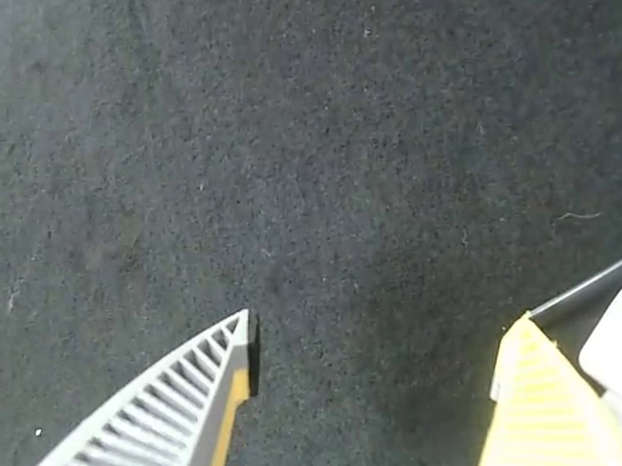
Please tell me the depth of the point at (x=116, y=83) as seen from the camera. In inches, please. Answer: Somewhere near 8.3 inches.
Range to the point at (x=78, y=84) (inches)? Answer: Roughly 8.5 inches from the viewpoint.
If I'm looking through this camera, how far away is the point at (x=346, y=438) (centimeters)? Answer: Maybe 15.0 centimeters.
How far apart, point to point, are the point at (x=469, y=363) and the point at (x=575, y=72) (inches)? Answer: 3.2 inches or so.
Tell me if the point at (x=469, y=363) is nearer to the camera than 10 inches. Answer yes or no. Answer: yes
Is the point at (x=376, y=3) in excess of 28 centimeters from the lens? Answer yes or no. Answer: no
